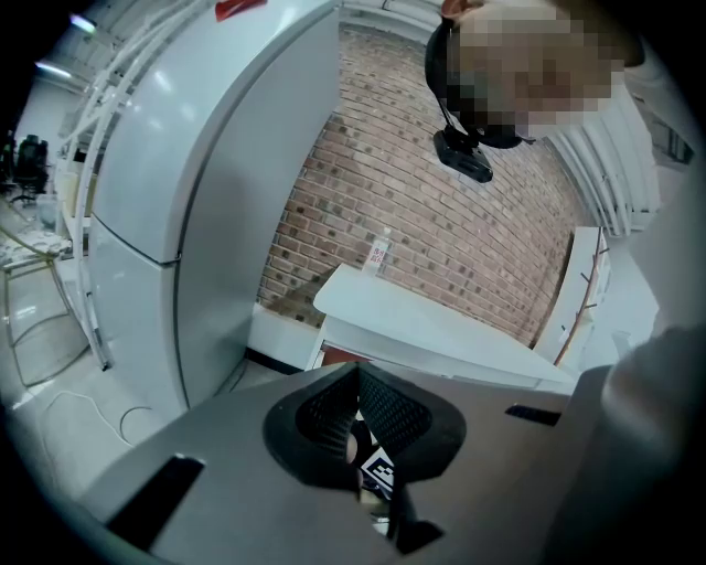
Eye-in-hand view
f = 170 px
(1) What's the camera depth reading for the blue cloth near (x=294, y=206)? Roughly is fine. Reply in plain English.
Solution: I'd need a view that shows the blue cloth, and this one doesn't.
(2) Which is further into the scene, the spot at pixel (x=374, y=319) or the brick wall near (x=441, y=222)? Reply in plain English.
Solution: Looks like the brick wall near (x=441, y=222).
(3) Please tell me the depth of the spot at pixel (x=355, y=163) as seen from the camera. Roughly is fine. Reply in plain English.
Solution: Maybe 0.71 m.
